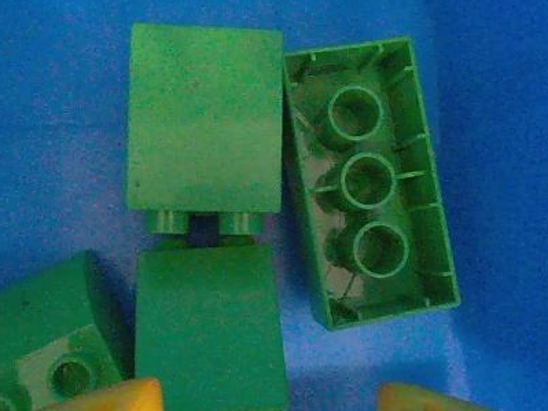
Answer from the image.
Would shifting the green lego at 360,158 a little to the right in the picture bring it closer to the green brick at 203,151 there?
no
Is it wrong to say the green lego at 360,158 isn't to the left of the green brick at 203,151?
no
